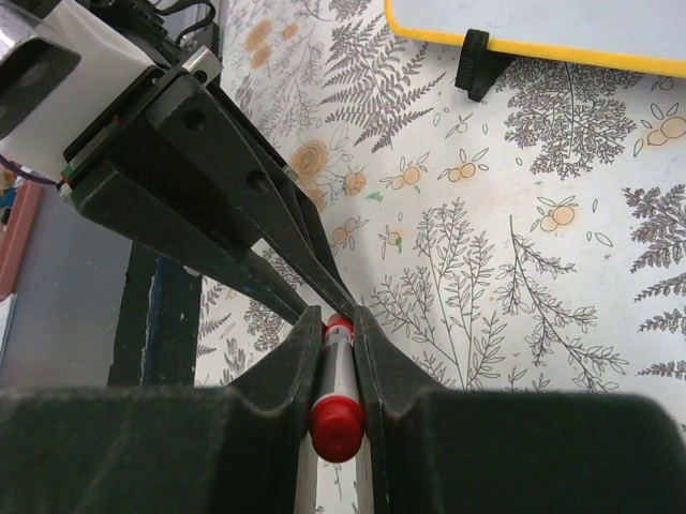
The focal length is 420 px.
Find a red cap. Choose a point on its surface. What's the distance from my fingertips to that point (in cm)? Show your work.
Where the fingertips would meet: at (339, 316), depth ≈ 14.9 cm
Red cap: at (337, 418), depth ≈ 7.5 cm
Forward = object depth − fingertip depth = 7.5 − 14.9 = -7.4 cm
Right of the fingertips ≈ 0.0 cm
Down from the fingertips ≈ 0.9 cm
Distance = √(forward² + right² + down²) = √((-7.4)² + 0.0² + 0.9²) = 7.5 cm
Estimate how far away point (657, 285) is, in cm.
17.3
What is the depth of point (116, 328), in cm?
40.8
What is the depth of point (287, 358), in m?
0.099
